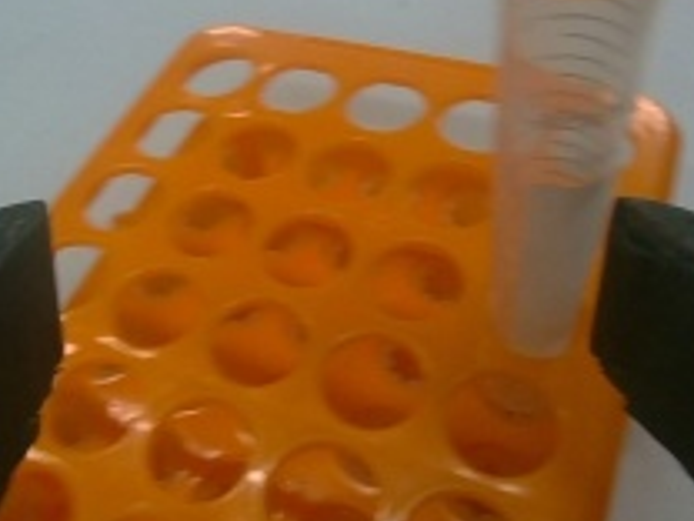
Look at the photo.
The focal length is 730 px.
[request] Pixel 271,202 and pixel 68,482: which of them is farther from the lens?
[reply] pixel 271,202
[request] What's the z-distance of pixel 118,18 from the camera? In cm, please.
[reply] 28.4 centimetres
[request] how far is it pixel 118,18 to pixel 5,25
In cm, please.
[reply] 5.0 centimetres
[request] Range to pixel 492,349? In cm, please.
[reply] 13.0 centimetres
[request] Tell me the distance from the camera to pixel 5,25. In cm, please.
[reply] 28.8 centimetres
[request] Along the viewing direction, how far away is pixel 465,382? In cm, please.
[reply] 12.7 centimetres
[request] Guess how far pixel 311,45 is from the lens. In cm, please.
[reply] 18.5 centimetres
